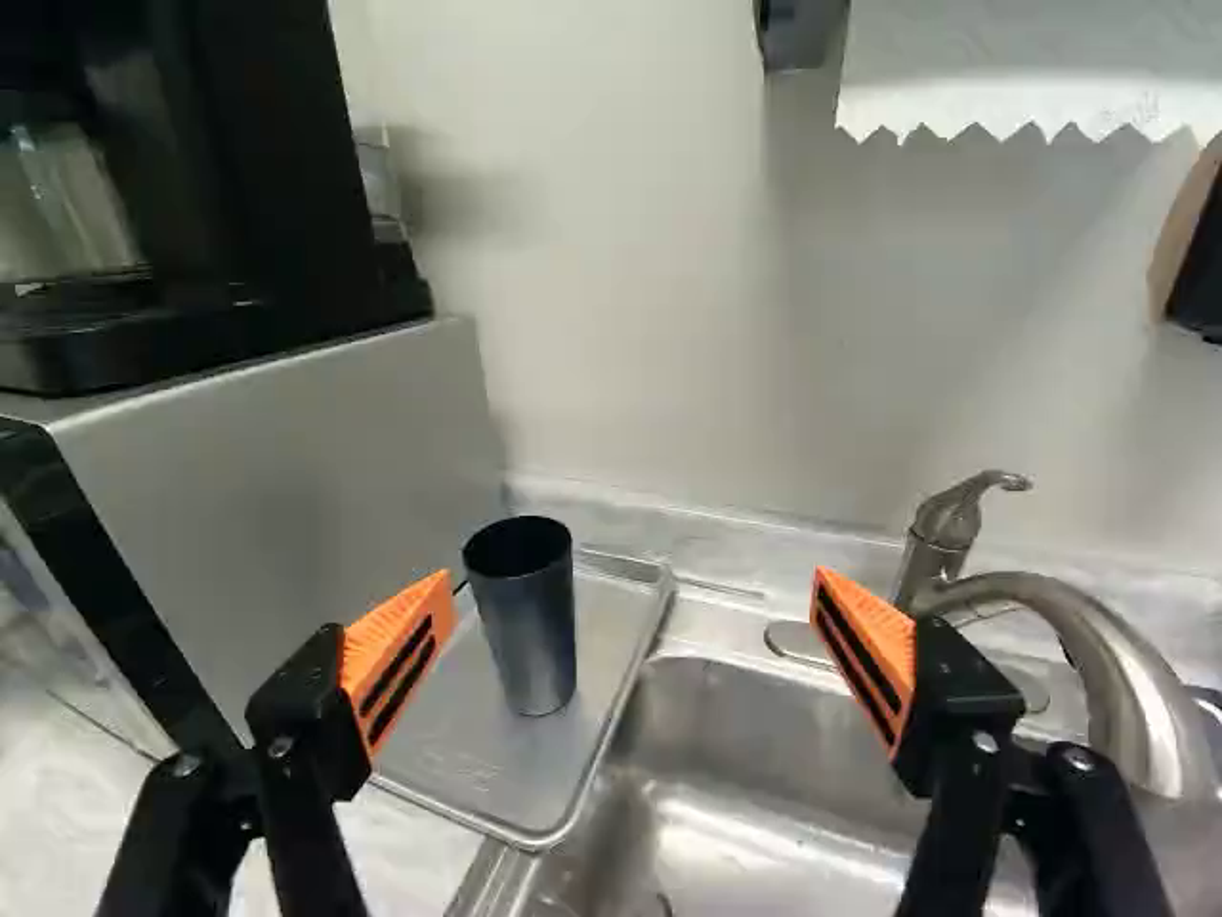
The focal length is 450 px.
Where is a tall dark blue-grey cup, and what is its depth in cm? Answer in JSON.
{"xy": [526, 616], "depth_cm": 35.2}
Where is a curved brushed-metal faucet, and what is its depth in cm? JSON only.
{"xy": [1117, 669], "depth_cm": 22.4}
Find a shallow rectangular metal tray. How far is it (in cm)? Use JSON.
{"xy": [449, 767], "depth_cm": 37.0}
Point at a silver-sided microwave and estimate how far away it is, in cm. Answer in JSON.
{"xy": [289, 518], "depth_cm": 31.4}
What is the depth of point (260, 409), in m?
0.286
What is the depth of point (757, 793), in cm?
50.5
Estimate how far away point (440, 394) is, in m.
0.444
